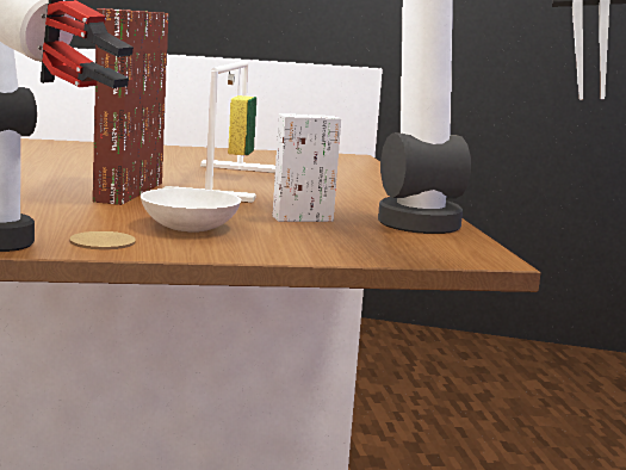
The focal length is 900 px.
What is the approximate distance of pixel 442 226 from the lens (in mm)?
1417

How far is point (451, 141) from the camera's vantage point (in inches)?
56.43

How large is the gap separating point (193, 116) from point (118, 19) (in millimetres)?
745

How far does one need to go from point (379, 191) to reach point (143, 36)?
0.545 m

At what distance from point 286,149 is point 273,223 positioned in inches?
4.59

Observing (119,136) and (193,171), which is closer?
(119,136)

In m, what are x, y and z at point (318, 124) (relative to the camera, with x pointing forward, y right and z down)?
(1.405, 0.009, -0.172)

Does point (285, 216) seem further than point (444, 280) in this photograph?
Yes

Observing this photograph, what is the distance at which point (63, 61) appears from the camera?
3.035ft

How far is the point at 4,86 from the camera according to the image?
1119 millimetres

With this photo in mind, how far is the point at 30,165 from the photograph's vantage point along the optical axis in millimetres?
1757

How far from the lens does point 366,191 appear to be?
1.739 meters

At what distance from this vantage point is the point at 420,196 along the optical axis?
1.429 meters

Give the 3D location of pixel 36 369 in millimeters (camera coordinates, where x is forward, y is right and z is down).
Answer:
(2225, -675, 327)

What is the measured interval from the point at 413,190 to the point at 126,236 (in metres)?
0.453

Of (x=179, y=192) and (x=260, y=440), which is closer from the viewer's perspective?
(x=179, y=192)

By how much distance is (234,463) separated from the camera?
237.1 cm
